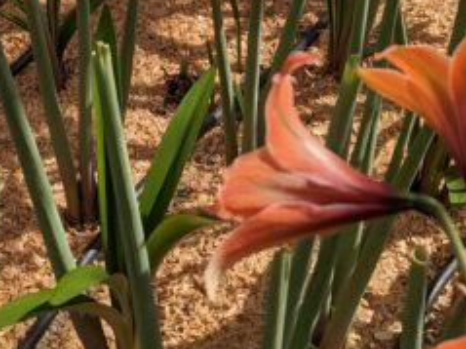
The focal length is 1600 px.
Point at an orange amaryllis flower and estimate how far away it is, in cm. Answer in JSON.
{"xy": [291, 186], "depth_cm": 77.0}
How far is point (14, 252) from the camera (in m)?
1.564
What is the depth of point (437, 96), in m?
0.775
